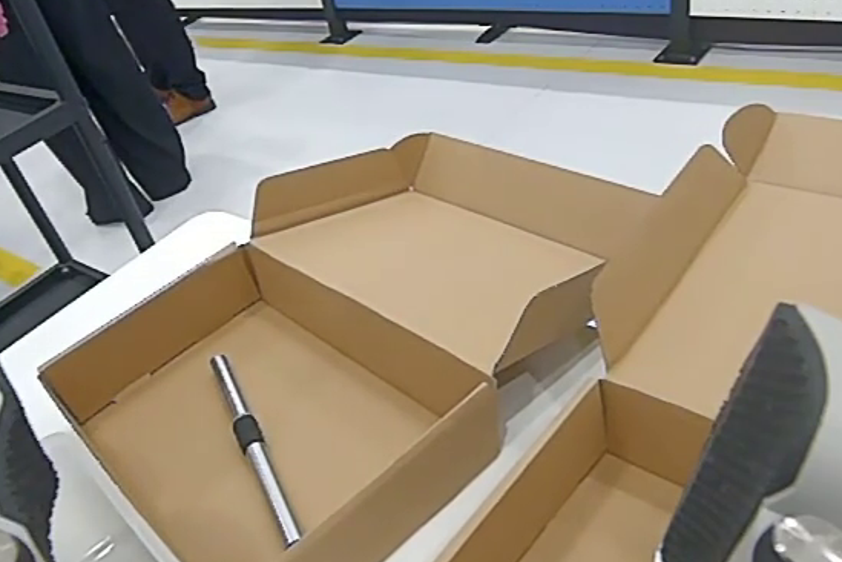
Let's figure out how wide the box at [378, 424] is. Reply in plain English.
About 0.217 metres across.
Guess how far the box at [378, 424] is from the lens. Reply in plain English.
Somewhere near 0.539 metres.
